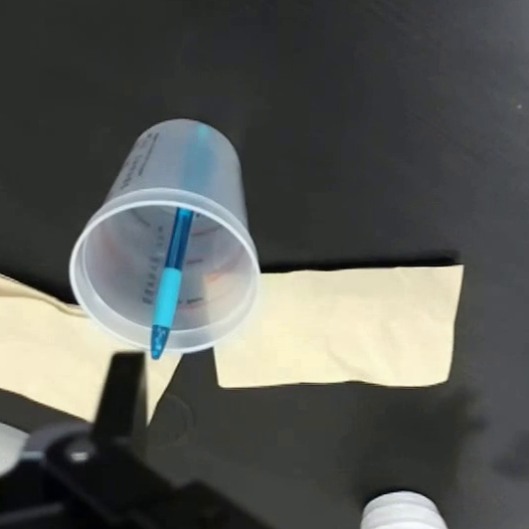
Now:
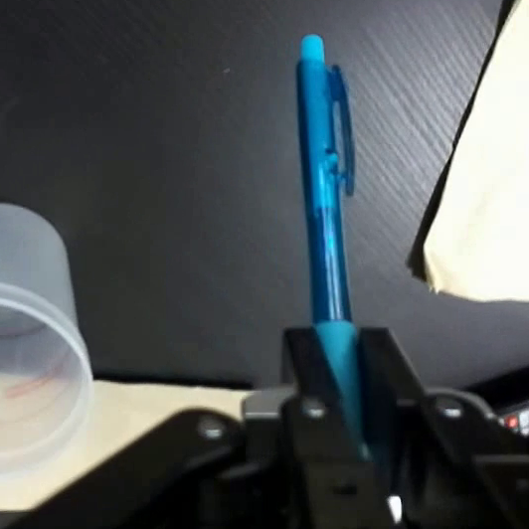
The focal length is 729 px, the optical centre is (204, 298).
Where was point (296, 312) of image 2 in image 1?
[488, 185]
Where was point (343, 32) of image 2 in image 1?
out of view
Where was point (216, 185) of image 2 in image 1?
[386, 75]
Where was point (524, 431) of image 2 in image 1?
out of view
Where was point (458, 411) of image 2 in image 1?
on the gripper
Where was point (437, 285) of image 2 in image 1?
out of view
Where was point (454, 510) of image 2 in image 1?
on the gripper
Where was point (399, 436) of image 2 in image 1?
on the gripper
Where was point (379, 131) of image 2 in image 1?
out of view
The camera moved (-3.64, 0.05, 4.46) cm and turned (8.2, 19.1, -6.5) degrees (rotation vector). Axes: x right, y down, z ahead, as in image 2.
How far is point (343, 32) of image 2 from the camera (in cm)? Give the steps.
Same point in image 1: out of view, so can't triangulate
Depth by eye ≈ 35.8 cm
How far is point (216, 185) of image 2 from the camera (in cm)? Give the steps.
Same point in image 1: (386, 75)
Lens distortion: small
Without the rotation = (386, 75) rotated by (-8.2, -19.1, 6.5) degrees = (154, 198)
Shift in x = 154 − 216 = -62 px
Pixels from centre = 154 − 204 = -50 px
Depth = (focal length × move right − pixels from centre × move ahead) ÷ shift = (729 × (-3.64) − (-50) × 4.46) ÷ (-62) = (-2653.56 − (-223)) ÷ (-62) = -2430.56 ÷ (-62) = 39.2 cm
